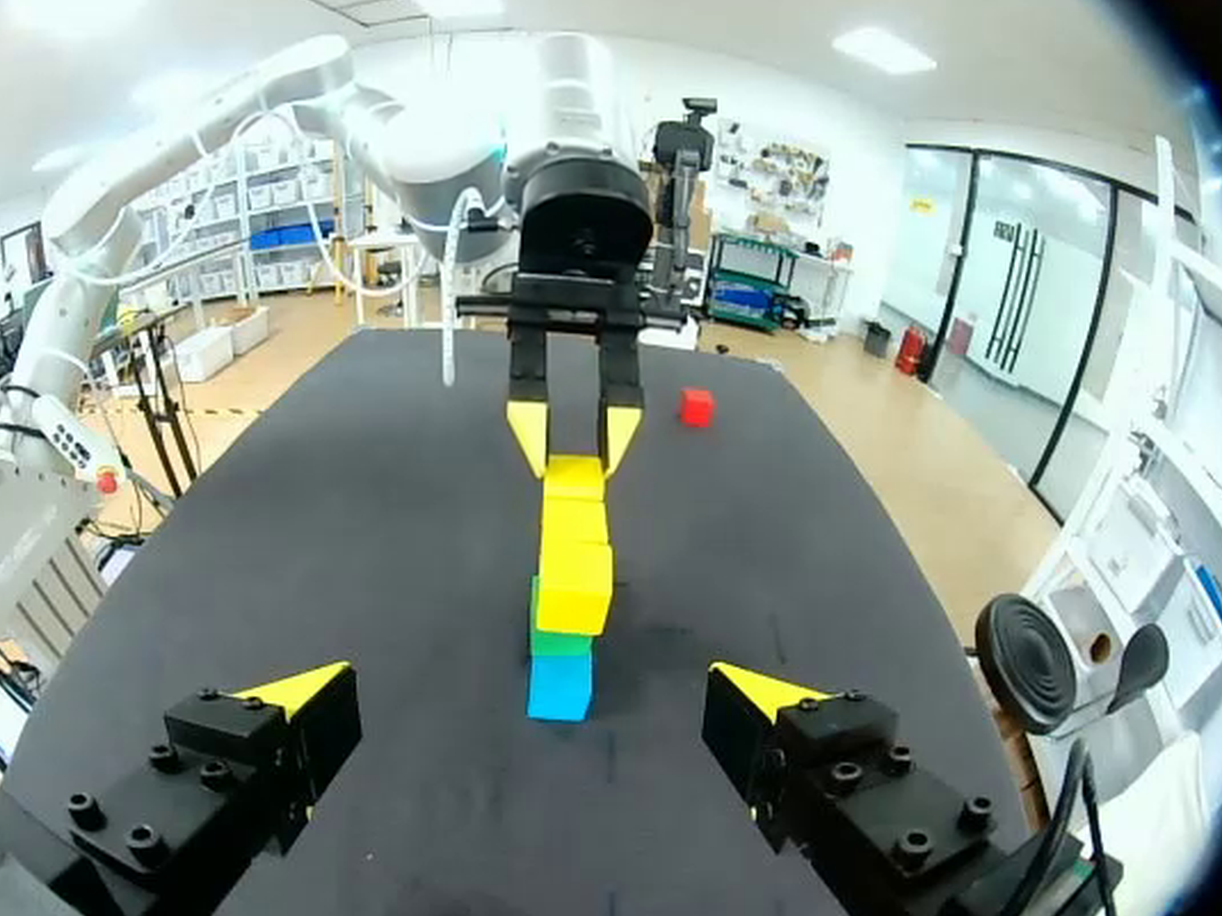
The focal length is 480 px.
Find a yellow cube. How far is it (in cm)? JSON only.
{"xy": [576, 576], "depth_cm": 20.3}
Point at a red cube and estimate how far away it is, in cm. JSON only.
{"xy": [700, 403], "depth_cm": 49.3}
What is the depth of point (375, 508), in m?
0.366
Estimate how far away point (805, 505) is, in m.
0.406
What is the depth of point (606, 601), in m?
0.201
